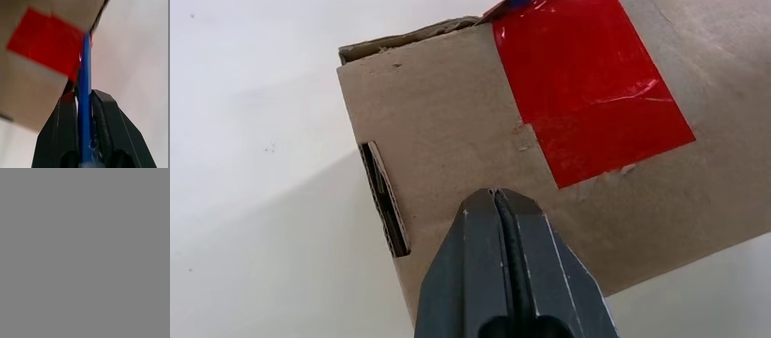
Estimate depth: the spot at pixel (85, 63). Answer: Depth: 4.3 inches.
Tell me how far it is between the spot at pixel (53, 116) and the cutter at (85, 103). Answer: The distance is about 0.7 inches.
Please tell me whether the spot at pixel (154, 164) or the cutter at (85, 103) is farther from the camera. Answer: The farther one is the cutter at (85, 103).
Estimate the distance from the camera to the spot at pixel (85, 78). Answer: About 3.7 inches from the camera.
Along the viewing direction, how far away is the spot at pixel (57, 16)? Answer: The depth is 5.9 inches.
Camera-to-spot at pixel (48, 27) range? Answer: Approximately 5.8 inches.
